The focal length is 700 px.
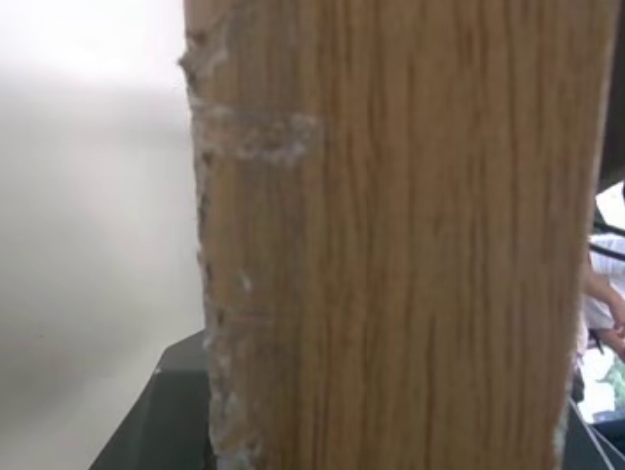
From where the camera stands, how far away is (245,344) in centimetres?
5.9

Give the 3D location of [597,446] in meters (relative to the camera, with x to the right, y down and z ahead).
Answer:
(0.029, 0.021, 0.071)

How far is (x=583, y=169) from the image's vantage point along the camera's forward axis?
6.1 cm

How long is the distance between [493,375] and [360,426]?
12 millimetres

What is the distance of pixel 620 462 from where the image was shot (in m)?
0.069

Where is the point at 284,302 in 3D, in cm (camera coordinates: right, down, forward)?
(-0.2, 0.6, 5.9)

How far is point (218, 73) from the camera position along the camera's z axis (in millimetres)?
60

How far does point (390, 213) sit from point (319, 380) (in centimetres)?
1.5

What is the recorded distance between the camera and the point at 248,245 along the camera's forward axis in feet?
0.194

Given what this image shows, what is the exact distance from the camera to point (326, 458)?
5.9cm

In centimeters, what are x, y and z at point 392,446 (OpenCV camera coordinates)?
(0.7, 1.8, 5.9)

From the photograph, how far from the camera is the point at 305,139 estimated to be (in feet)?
0.194

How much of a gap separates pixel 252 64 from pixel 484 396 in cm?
3.4

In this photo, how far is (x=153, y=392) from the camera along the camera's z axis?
2.85 inches

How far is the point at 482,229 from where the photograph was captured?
60 millimetres

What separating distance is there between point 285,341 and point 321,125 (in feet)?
0.060
